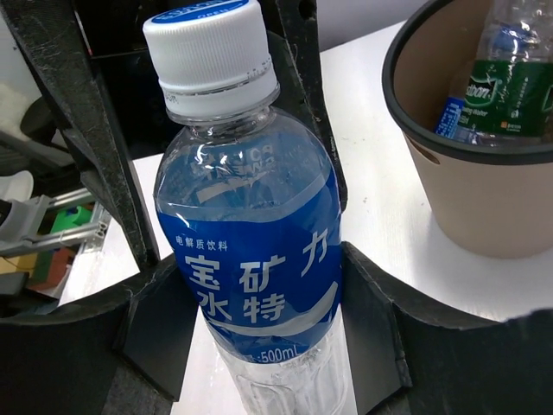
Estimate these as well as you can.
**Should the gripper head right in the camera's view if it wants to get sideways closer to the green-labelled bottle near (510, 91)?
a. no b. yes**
b. yes

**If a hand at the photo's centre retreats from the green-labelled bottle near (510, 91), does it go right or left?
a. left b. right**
a. left

